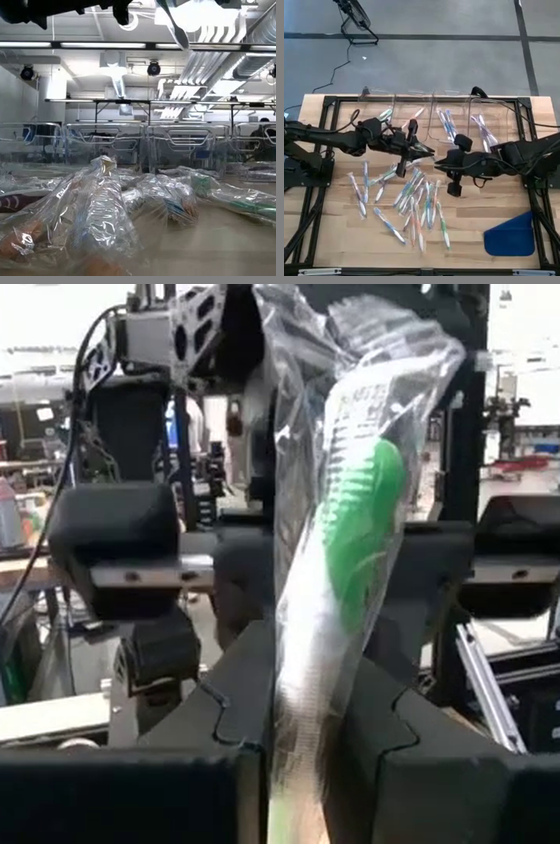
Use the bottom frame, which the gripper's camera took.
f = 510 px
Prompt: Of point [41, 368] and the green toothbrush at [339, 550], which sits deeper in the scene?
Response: Point [41, 368]

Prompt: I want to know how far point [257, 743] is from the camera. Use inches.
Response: ~2.4 inches

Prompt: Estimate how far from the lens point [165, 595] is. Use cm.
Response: ~19.1 centimeters

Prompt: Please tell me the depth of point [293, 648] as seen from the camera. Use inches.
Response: ~3.1 inches

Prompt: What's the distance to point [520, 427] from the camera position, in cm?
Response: ~480.4 centimeters

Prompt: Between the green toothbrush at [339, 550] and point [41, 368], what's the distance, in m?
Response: ~5.546 meters

